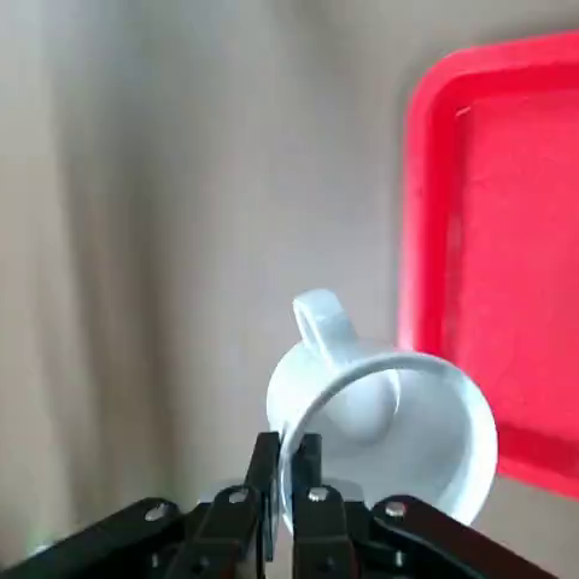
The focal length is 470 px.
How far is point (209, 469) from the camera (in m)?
0.52
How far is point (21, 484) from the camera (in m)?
0.81
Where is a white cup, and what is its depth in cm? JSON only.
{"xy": [403, 421], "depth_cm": 19.0}
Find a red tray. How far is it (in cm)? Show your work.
Position in the image: (553, 247)
Edges: (550, 36), (550, 489)
Span in pixels = 489 − 36 = 453 px
Actual span ≈ 26.2 cm
Depth = focal length × actual span ÷ span in pixels = 470 × 26.2 ÷ 453 = 27.2 cm
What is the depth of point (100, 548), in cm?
9.1
